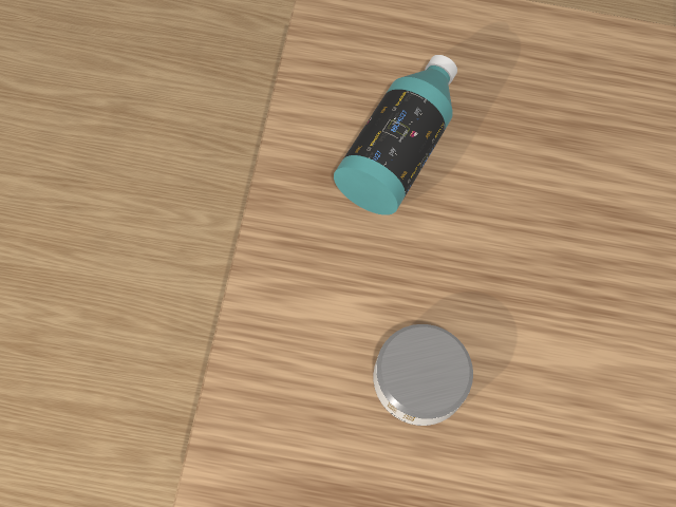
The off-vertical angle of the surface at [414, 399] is 90 deg.
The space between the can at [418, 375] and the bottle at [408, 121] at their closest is 11.4 centimeters.
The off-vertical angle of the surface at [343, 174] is 0 deg.
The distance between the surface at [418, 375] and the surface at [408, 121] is 23.7 centimeters.
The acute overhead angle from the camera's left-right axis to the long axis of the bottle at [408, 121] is 61 deg.
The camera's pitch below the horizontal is 66 deg.
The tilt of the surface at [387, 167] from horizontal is 19 deg.
